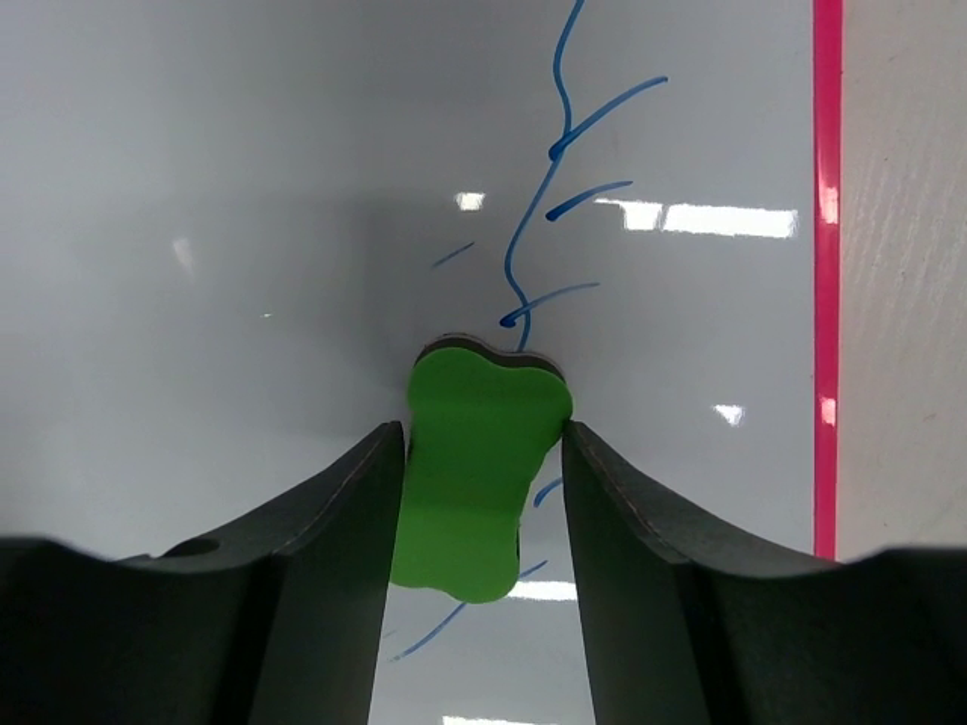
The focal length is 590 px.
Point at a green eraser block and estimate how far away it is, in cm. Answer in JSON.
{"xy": [491, 408], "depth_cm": 13.9}
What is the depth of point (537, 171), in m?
0.14
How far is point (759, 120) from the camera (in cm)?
13.5
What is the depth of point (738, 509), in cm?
17.2
